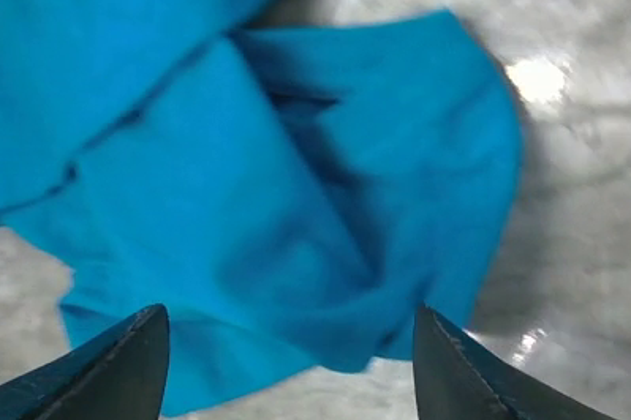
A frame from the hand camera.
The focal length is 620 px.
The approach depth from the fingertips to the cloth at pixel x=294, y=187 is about 0.054 meters.
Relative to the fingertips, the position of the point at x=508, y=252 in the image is higher.
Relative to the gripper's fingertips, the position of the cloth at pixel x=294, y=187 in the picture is higher.
